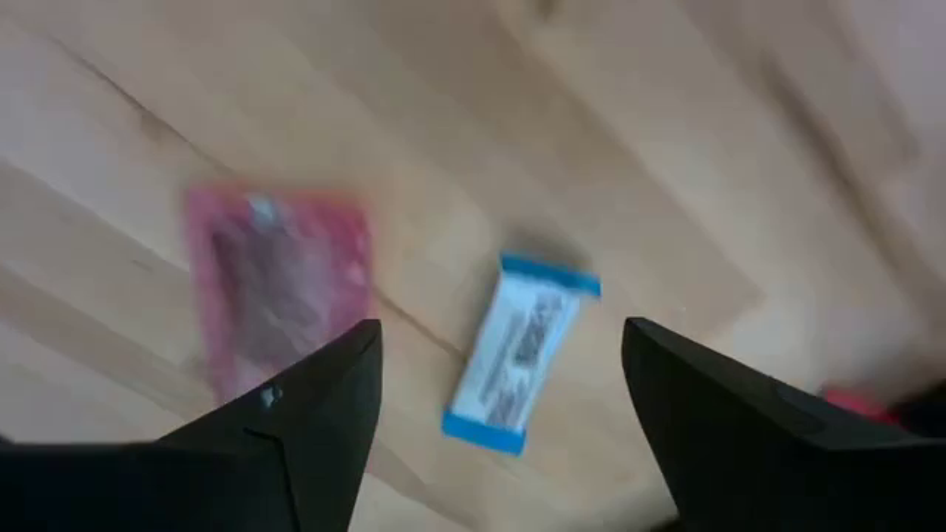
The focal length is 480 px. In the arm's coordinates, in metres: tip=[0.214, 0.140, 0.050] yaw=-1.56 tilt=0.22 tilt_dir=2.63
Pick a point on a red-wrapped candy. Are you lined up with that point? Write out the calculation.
Red-wrapped candy: pixel (272, 288)
Going straight down, the gripper lands at: (522, 227)
Error right in the picture ~ -0.085 m
Error up in the picture ~ -0.023 m
Picture right, in the arm's axes = (cos(yaw), sin(yaw)) = (cos(-1.56), sin(-1.56)) = (0.011, -1.000)
Picture up, in the arm's axes = (-sin(yaw), cos(yaw)) = (1.000, 0.011)
Move = error right * picture right + error up * picture up = -0.085 * (0.011, -1.000) + (-0.023) * (1.000, 0.011) = (-0.024, 0.085) m
New position = tip + move = (0.214, 0.140) + (-0.024, 0.085) = (0.190, 0.225) m
Length of the move = sqrt((-0.024)**2 + 0.085**2) = 0.088 m
Lined up (within 0.02 m)? 0.088 >= 0.02, so no
